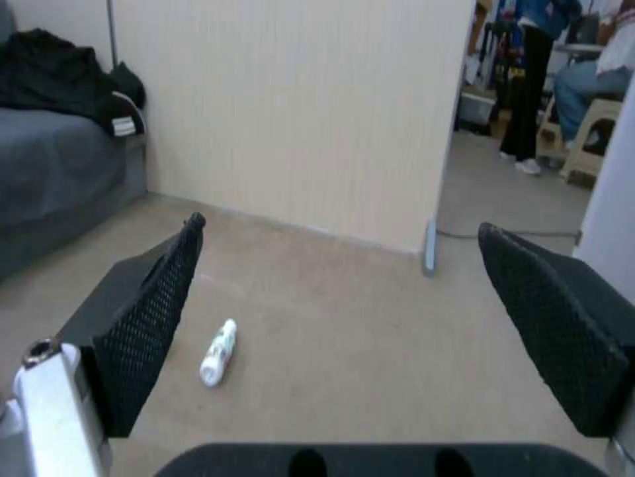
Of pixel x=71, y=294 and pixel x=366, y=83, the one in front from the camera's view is pixel x=71, y=294.
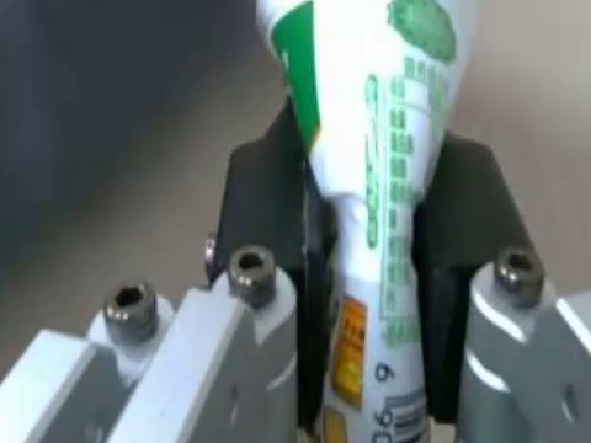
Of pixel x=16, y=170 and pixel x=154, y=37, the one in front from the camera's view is pixel x=16, y=170.
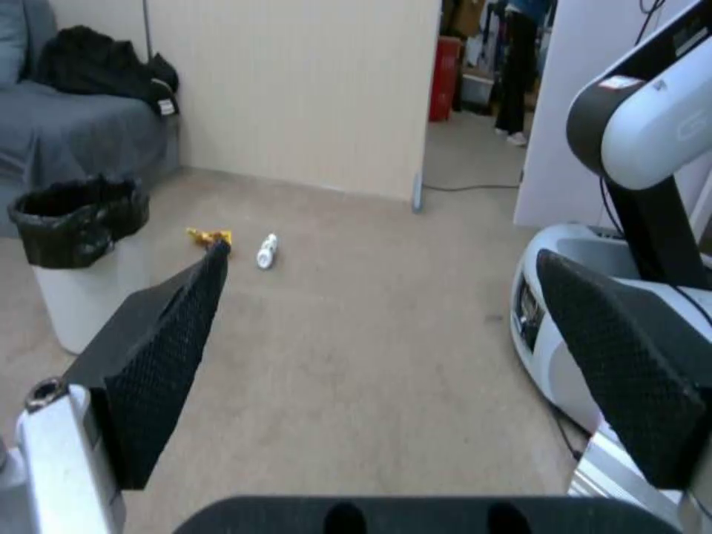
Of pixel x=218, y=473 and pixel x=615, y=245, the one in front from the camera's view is pixel x=218, y=473.
